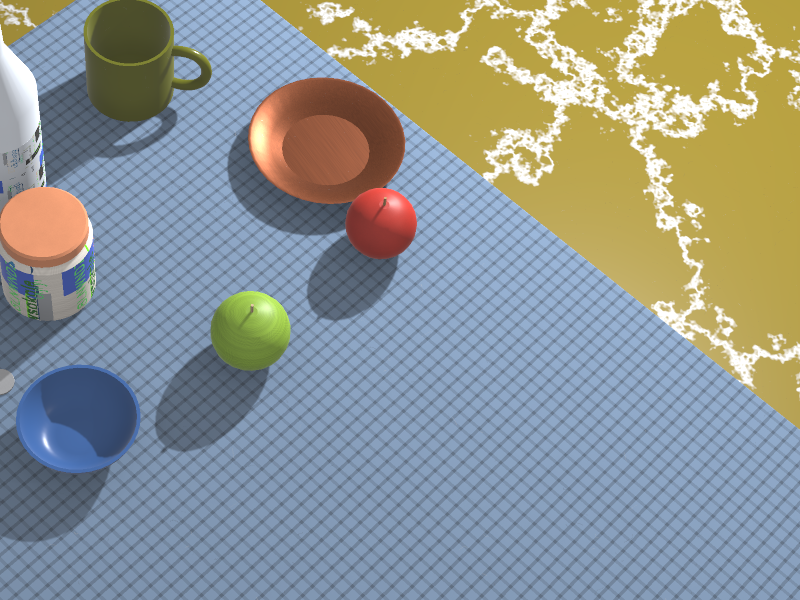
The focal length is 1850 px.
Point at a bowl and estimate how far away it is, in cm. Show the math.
Location: (78, 419)
Edge pixels: (16, 419), (139, 419)
Size in the image = 139 - 16 = 123 px
Actual size ≈ 10.0 cm
Distance = focal length × actual size / size in the image = 1850 × 10.0 / 123 = 150.4 cm
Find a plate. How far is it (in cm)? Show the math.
Location: (326, 140)
Edge pixels: (248, 140), (404, 140)
Size in the image = 404 - 248 = 156 px
Actual size ≈ 14.5 cm
Distance = focal length × actual size / size in the image = 1850 × 14.5 / 156 = 172.0 cm
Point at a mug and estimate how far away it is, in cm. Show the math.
Location: (134, 43)
Edge pixels: (87, 84), (173, 32)
Size in the image = √((173 - 87)² + (84 - 32)²) = 100 px
Actual size ≈ 9.3 cm
Distance = focal length × actual size / size in the image = 1850 × 9.3 / 100 = 172.1 cm
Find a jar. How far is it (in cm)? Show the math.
Location: (46, 254)
Edge pixels: (47, 320), (48, 187)
Size in the image = √((48 - 47)² + (320 - 187)²) = 133 px
Actual size ≈ 11.7 cm
Distance = focal length × actual size / size in the image = 1850 × 11.7 / 133 = 162.7 cm
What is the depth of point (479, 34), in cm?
278.4
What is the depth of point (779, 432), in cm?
161.8
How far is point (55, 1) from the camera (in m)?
2.732
